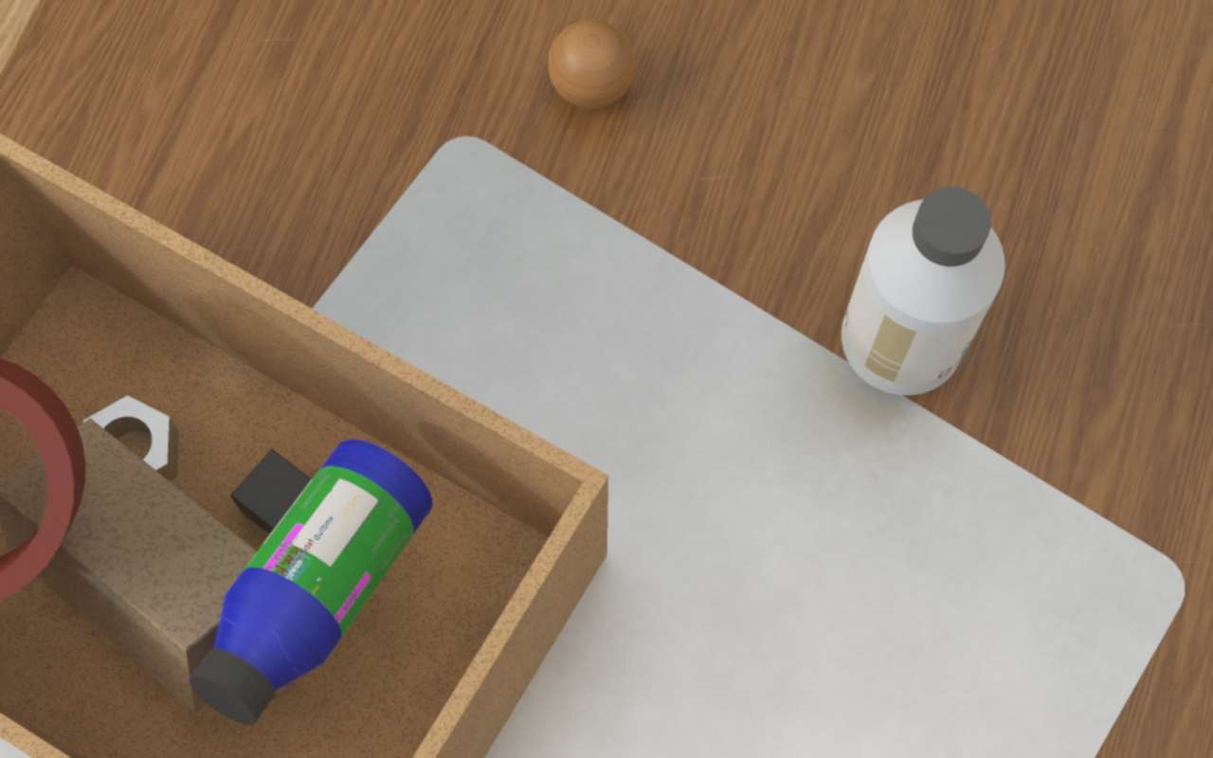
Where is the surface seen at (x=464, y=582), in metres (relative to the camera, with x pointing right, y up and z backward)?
(-0.063, -0.091, -0.781)

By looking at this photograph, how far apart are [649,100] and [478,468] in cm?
22.9

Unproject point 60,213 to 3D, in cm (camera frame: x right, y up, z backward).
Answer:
(-23.8, 7.2, -75.9)

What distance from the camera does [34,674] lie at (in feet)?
2.511

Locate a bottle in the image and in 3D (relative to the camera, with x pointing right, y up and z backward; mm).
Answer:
[923,292], at (132, 36, -726)

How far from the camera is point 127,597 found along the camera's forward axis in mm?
692

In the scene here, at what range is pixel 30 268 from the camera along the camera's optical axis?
2.631 ft

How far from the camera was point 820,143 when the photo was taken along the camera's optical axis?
86.3 centimetres

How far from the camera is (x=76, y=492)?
0.671 m

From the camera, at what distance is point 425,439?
2.474ft

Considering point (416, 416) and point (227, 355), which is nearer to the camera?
point (416, 416)

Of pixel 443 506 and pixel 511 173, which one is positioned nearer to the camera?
pixel 443 506

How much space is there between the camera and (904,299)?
0.731m

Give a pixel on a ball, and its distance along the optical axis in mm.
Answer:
(591, 63), 833 mm

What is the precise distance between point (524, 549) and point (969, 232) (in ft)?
0.796

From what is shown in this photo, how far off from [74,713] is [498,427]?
24.1 cm

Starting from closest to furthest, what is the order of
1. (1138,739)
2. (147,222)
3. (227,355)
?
1. (147,222)
2. (1138,739)
3. (227,355)

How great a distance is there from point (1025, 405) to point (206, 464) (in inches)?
15.00

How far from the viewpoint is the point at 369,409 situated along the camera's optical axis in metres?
0.763
